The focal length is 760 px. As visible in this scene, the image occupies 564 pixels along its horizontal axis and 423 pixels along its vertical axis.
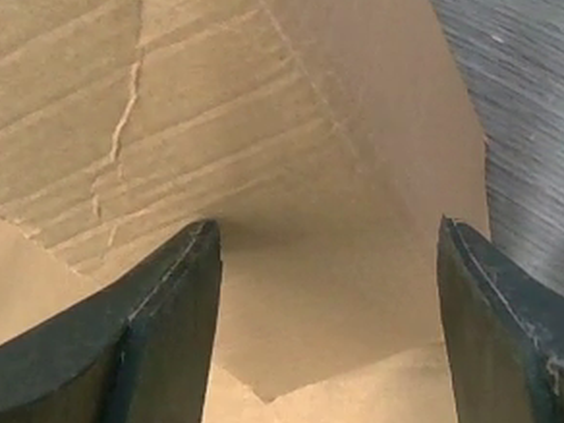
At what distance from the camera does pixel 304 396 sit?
0.246 metres

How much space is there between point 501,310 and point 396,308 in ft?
0.252

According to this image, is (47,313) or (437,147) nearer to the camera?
(437,147)

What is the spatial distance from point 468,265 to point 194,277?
43 mm

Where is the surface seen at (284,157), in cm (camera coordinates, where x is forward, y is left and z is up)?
(12.9, -0.1, 0.9)

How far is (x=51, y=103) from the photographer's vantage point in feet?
0.381

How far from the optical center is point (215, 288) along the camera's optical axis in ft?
0.470

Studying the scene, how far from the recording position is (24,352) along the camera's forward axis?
0.088 m

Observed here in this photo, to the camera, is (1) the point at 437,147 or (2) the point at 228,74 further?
(1) the point at 437,147

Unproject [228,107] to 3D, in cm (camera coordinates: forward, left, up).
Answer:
(11.9, 0.8, 1.6)

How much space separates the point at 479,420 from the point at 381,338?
0.075m

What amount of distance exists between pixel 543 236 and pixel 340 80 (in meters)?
0.121

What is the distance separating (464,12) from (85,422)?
7.81 inches

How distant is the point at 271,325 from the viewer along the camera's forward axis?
0.172 meters

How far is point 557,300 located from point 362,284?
6.6cm

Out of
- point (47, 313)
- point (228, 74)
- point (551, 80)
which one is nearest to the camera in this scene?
point (228, 74)

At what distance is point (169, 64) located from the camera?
11.1cm

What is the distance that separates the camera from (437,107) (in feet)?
0.574

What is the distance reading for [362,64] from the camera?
13.1 cm

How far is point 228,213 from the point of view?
14.0 centimetres

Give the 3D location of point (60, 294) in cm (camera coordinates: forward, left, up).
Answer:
(28.2, 7.9, -2.9)

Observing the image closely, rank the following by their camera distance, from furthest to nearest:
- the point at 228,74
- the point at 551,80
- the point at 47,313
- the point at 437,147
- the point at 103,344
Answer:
the point at 47,313 → the point at 551,80 → the point at 437,147 → the point at 228,74 → the point at 103,344

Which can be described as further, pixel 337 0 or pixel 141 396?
pixel 337 0
